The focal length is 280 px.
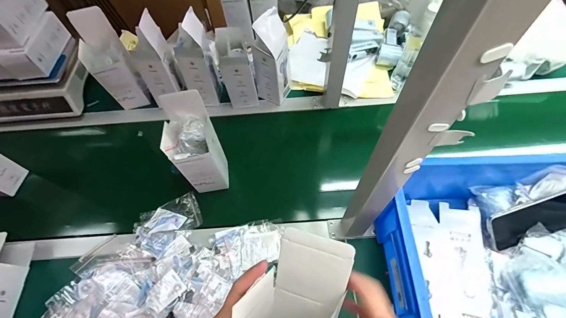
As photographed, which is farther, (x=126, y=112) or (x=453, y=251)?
(x=126, y=112)

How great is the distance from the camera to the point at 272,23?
0.590m

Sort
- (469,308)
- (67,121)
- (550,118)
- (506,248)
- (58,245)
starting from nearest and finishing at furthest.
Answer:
(469,308) → (506,248) → (58,245) → (67,121) → (550,118)

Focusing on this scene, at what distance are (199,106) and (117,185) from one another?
44.2 centimetres

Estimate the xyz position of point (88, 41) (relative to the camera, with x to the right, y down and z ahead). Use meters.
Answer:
(-0.425, -0.257, 0.604)

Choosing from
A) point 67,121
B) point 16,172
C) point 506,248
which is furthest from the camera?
point 67,121

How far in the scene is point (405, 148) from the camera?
278 millimetres

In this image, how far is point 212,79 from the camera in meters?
0.695

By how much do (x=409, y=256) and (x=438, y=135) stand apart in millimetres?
217

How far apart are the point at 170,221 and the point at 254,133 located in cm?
28.2

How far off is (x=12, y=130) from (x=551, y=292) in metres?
1.245

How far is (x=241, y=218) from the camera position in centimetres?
71.4

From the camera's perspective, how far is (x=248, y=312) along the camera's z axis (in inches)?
10.58

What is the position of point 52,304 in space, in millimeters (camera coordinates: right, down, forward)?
(-420, 267, 506)

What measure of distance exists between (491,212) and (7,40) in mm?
1058

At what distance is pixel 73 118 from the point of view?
741 millimetres

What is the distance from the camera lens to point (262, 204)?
74.6 cm

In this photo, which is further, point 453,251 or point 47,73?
point 47,73

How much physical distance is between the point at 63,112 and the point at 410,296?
886mm

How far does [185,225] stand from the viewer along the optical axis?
59.4cm

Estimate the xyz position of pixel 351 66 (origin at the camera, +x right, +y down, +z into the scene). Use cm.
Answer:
(19.6, -26.5, 79.6)

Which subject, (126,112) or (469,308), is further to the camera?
(126,112)

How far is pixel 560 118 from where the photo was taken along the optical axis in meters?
1.222
